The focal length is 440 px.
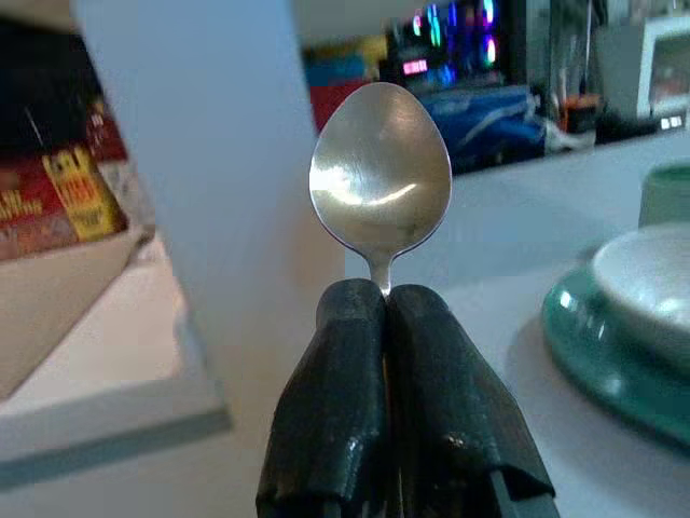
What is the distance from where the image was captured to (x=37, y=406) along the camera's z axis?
0.265 metres

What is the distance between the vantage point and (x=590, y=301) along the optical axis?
314mm

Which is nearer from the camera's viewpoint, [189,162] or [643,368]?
[189,162]

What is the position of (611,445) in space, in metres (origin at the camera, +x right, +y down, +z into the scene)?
(0.137, 0.097, 0.227)

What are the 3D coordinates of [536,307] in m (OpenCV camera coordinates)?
(0.149, 0.039, 0.349)

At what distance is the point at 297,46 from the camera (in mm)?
187

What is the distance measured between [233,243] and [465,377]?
0.601ft

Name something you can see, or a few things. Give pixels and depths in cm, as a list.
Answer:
- silver spoon (380,176): 13.1 cm

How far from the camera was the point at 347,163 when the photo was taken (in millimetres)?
132

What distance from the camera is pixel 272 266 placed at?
0.239 m

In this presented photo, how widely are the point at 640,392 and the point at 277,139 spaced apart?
0.784ft

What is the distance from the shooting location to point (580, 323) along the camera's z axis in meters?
0.297

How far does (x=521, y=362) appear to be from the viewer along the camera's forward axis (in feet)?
0.975

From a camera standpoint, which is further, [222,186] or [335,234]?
[222,186]

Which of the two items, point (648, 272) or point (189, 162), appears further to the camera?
point (648, 272)

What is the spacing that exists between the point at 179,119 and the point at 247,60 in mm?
40

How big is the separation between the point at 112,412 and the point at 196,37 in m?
0.229

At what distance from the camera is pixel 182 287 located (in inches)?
9.35
